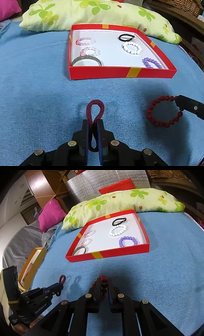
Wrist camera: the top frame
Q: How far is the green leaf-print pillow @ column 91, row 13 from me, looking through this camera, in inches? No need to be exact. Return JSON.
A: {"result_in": 14}
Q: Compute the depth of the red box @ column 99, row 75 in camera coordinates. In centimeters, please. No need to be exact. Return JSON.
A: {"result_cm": 20}
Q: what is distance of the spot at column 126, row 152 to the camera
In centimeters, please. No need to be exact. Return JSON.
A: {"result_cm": 6}
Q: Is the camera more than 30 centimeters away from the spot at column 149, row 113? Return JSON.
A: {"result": false}
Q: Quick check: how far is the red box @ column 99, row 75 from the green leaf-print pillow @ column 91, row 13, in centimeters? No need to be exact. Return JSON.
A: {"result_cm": 30}
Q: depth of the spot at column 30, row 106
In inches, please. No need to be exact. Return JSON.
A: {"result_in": 6}
